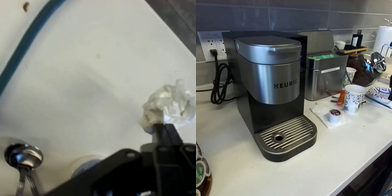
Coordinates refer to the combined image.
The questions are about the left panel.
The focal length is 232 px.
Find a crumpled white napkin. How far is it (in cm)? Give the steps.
Location: (172, 103)
Edges: (139, 123), (193, 95)
Size in the image = sqrt((193 - 139)^2 + (123 - 95)^2) = 61 px
Physical size: about 4.5 cm
Distance from the camera = focal length * physical size / size in the image = 232 * 4.5 / 61 = 17.1 cm
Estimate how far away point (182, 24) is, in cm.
105.2
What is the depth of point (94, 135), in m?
0.287
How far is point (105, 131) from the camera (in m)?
0.289
